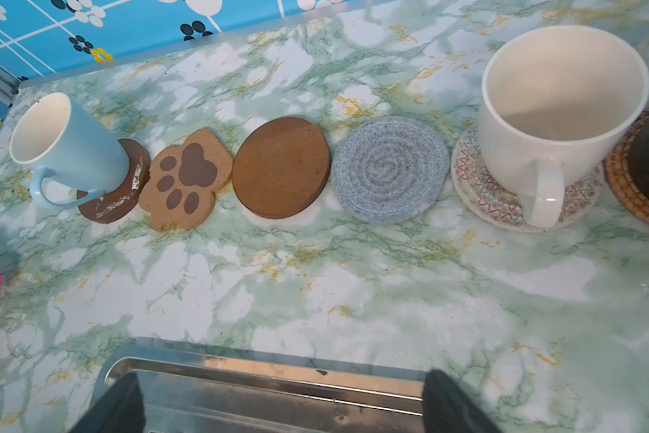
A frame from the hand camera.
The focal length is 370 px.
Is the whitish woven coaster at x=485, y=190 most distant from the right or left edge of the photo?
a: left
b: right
a
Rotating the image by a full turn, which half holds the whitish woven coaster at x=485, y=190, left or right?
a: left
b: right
b
